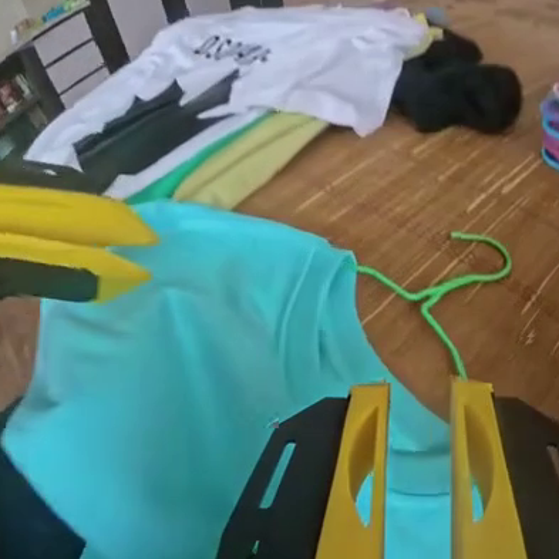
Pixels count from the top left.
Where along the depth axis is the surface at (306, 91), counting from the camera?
22.3 inches
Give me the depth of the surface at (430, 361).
12.1 inches
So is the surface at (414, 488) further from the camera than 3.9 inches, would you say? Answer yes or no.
Yes
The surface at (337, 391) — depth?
11.2 inches
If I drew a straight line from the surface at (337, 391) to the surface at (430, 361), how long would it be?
3.4 inches
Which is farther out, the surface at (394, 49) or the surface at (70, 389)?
The surface at (394, 49)
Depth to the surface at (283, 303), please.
14.5 inches
